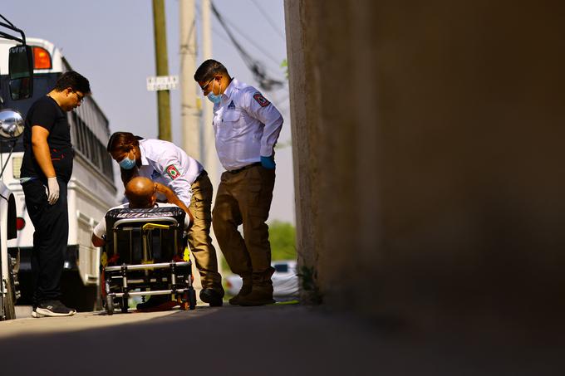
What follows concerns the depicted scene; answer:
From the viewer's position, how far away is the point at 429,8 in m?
3.78

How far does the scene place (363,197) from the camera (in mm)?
4152

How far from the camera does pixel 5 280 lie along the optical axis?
8.33 metres

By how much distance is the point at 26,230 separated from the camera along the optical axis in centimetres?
1052

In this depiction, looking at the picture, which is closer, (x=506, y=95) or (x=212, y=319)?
(x=506, y=95)

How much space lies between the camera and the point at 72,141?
11500mm

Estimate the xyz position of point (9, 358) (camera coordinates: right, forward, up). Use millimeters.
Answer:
(-1057, 4039, -659)

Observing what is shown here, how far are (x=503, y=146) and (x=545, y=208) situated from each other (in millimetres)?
265

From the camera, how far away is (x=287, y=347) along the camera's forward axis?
4102 millimetres

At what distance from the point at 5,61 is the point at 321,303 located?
603 cm

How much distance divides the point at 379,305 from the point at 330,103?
128 cm

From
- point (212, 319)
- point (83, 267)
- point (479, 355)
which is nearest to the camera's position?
point (479, 355)

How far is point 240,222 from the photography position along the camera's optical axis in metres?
8.36

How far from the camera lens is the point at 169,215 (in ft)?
25.5

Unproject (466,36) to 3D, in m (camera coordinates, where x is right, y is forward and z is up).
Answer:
(0.66, 3.76, 0.55)

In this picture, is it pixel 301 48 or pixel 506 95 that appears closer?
pixel 506 95

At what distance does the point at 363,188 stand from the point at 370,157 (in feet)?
0.72

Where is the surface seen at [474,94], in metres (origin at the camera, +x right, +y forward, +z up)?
(0.68, 3.72, 0.33)

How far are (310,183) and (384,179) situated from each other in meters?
2.52

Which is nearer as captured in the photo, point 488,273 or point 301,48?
point 488,273

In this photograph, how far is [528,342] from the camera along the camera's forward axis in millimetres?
3582

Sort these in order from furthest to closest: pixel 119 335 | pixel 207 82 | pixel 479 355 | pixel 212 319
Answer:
pixel 207 82 > pixel 212 319 > pixel 119 335 > pixel 479 355

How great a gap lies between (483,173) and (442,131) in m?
0.21
